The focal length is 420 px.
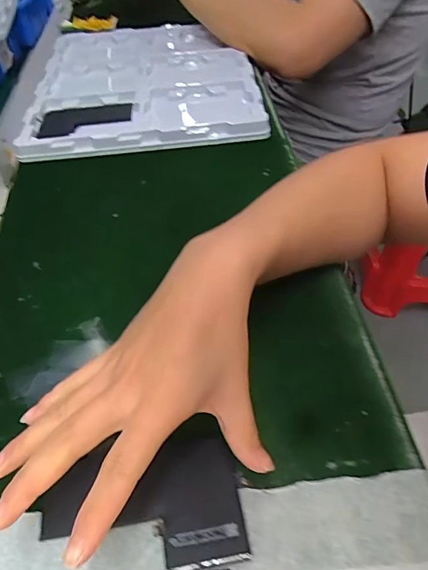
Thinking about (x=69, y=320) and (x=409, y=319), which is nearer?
(x=69, y=320)

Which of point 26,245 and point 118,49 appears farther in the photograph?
point 118,49

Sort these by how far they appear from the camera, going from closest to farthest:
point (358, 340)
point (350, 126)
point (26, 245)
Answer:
1. point (358, 340)
2. point (26, 245)
3. point (350, 126)

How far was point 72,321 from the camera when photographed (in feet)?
1.020

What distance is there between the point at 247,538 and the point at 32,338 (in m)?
0.200

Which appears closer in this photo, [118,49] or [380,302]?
[118,49]

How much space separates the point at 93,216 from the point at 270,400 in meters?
0.242

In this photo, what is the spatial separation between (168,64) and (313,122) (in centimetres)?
32.2

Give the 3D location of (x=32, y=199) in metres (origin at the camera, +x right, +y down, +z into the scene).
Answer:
(-0.182, -0.085, 0.415)

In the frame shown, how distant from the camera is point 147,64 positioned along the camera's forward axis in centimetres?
56.8

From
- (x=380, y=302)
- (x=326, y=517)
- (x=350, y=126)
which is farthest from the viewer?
(x=380, y=302)

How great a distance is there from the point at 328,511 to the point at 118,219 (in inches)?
11.41

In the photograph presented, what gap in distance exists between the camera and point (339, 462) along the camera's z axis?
0.782 ft

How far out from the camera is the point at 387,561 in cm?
20.5

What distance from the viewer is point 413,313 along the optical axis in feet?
3.871

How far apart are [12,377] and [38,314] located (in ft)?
0.178

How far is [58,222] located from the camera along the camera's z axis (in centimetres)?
38.6

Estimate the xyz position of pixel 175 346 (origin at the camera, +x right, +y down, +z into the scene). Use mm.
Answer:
(-19, 31, 206)

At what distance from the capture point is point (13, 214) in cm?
40.2

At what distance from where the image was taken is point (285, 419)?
0.255 metres

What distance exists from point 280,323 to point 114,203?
0.694ft

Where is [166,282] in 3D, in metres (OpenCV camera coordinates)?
(-0.028, -0.001, 0.241)

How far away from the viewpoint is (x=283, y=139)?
0.467m
